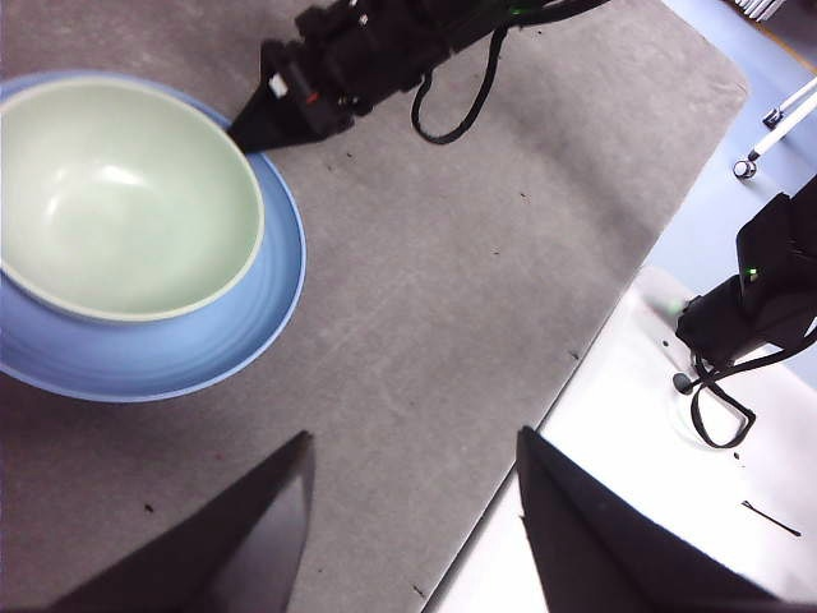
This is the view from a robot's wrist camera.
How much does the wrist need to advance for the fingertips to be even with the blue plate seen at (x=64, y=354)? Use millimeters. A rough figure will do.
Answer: about 158 millimeters
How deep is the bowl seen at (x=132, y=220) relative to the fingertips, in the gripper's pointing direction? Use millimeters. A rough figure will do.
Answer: about 227 millimeters
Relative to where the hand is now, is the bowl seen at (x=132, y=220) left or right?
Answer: left
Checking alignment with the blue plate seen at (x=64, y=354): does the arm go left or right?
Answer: left
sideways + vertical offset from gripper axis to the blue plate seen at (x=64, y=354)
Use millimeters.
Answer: left by 177 millimeters, then down by 52 millimeters
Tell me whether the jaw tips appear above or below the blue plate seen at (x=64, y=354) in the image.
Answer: below
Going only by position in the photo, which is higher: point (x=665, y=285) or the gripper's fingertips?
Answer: point (x=665, y=285)
